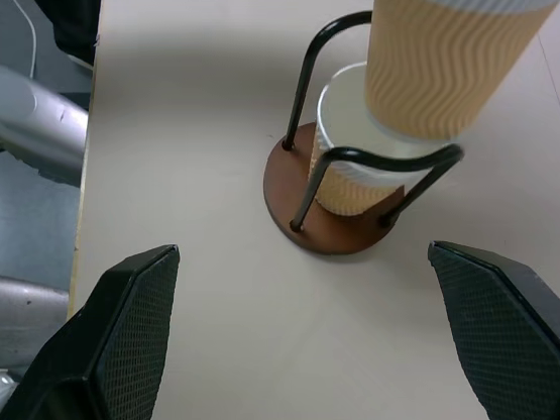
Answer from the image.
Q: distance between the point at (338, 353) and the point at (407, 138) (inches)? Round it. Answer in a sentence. The distance of the point at (338, 353) from the point at (407, 138) is about 6 in.
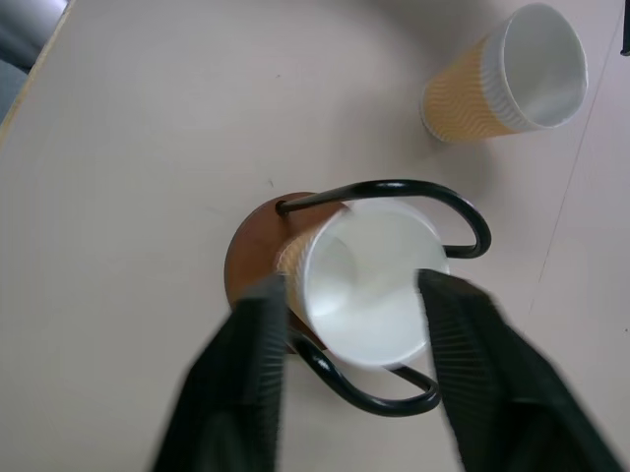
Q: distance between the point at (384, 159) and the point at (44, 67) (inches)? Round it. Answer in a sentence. The distance of the point at (384, 159) from the point at (44, 67) is about 9 in.
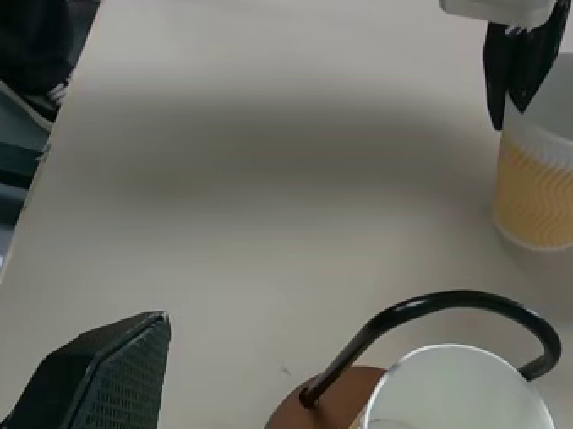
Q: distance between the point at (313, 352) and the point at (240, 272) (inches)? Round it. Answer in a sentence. The distance of the point at (313, 352) from the point at (240, 272) is about 2 in.
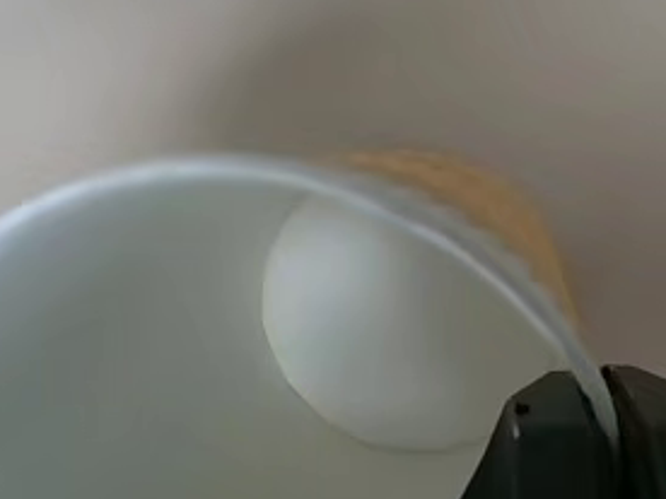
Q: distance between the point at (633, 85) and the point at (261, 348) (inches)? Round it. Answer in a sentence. The distance of the point at (633, 85) from the point at (261, 348) is about 3 in.
